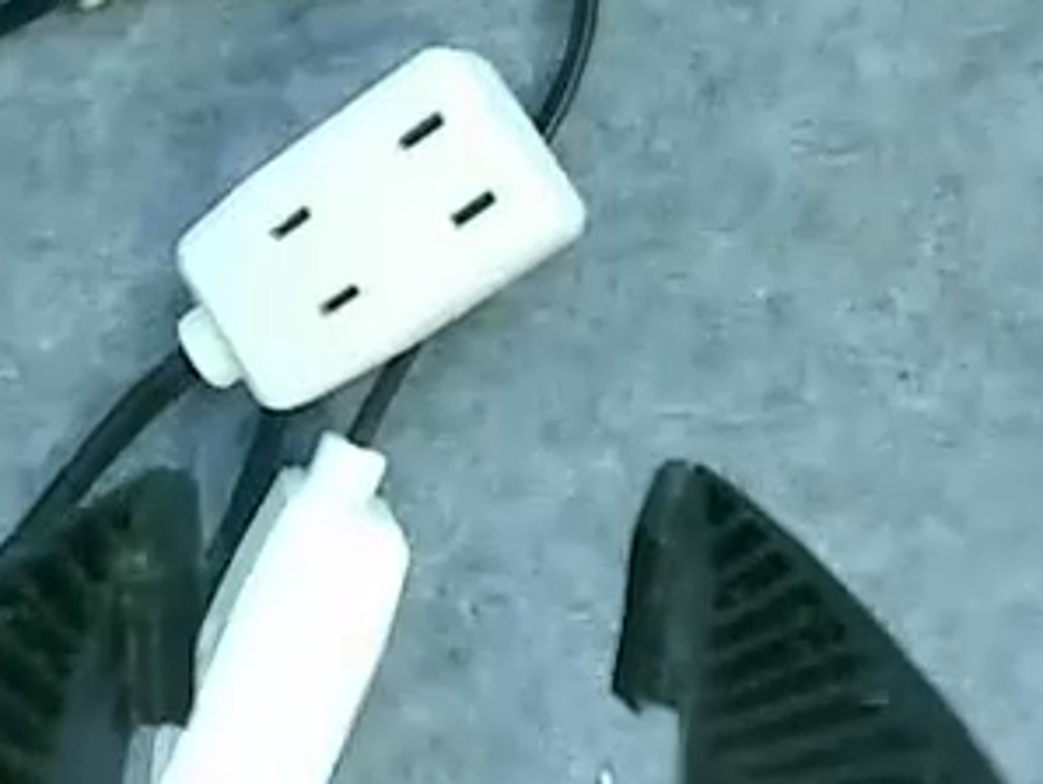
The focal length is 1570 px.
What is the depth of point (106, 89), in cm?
22.3
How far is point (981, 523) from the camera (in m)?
0.24
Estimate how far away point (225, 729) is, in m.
0.21
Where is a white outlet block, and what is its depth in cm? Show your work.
Pixel: (383, 232)
Opposite edges: (214, 335), (531, 123)
Span in the image = sqrt((531 - 214)^2 + (335 - 123)^2) = 381 px
Physical span ≈ 5.1 cm
Depth = focal length * physical span / span in the image = 1570 * 5.1 / 381 = 21.0 cm
